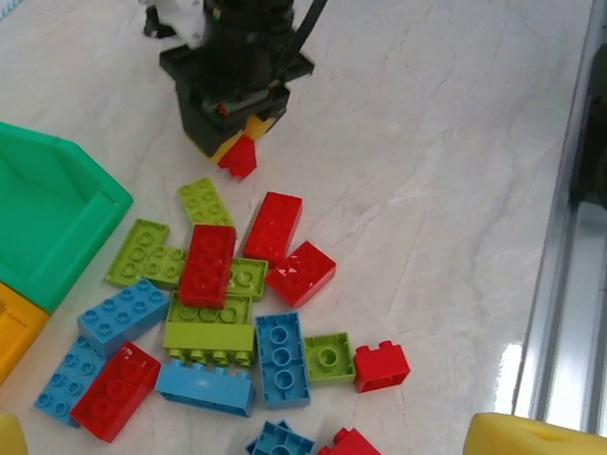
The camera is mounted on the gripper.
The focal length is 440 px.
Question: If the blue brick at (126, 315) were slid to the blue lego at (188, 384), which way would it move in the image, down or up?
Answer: down

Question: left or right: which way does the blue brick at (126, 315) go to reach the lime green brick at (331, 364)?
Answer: right

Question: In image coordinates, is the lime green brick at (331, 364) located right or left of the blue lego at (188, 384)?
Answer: right

